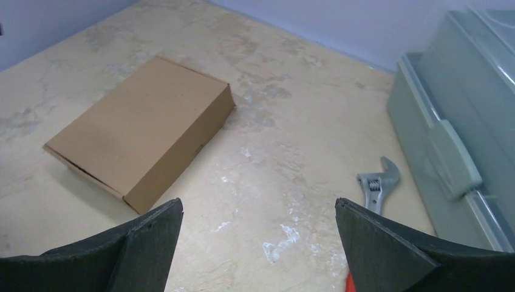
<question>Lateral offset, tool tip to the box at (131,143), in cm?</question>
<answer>20.1 cm left</answer>
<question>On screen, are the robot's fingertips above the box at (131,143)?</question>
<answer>no</answer>
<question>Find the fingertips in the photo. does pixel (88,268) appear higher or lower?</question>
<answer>lower</answer>
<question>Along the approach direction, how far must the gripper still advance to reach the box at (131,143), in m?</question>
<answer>approximately 0.205 m</answer>
